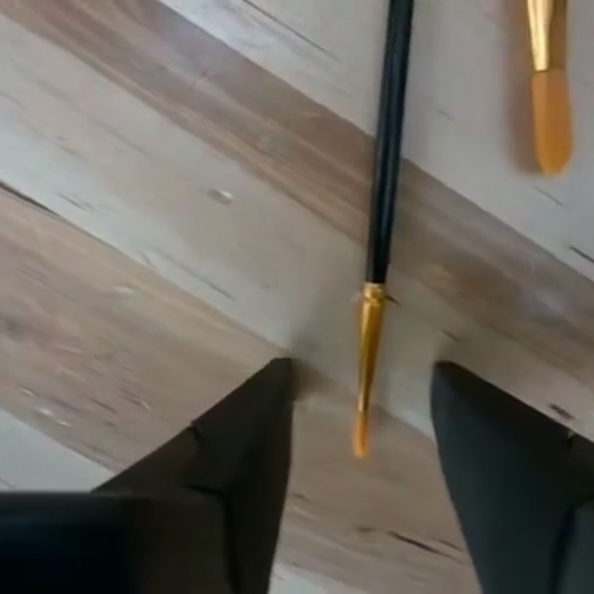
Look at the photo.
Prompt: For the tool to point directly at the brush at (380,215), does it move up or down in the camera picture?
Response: up

